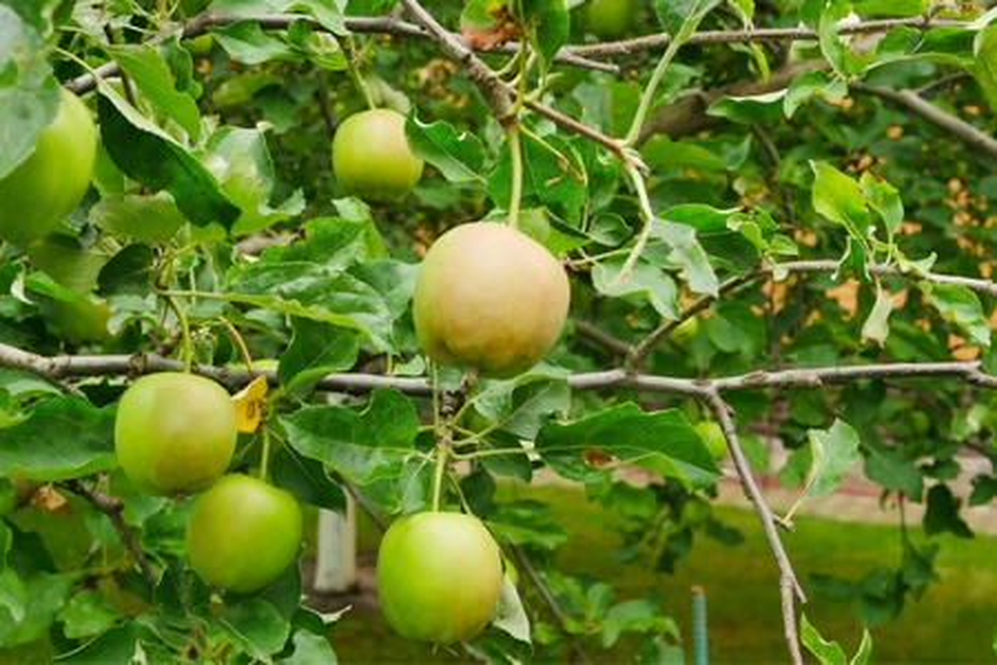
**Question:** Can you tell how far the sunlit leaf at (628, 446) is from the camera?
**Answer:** The range from the camera to the sunlit leaf at (628, 446) is 110.4 centimetres.

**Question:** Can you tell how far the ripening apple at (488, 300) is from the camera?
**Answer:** The range from the camera to the ripening apple at (488, 300) is 90.7 centimetres.

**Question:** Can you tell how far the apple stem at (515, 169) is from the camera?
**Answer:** The range from the camera to the apple stem at (515, 169) is 92.2 centimetres.

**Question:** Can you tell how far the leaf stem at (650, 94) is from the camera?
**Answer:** The range from the camera to the leaf stem at (650, 94) is 101.1 centimetres.

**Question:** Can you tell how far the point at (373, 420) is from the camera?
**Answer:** The range from the camera to the point at (373, 420) is 111.1 centimetres.

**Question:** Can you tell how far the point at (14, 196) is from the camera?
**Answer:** The range from the camera to the point at (14, 196) is 90.8 centimetres.

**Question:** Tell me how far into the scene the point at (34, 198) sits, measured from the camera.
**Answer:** The z-distance from the camera to the point at (34, 198) is 90.9 centimetres.

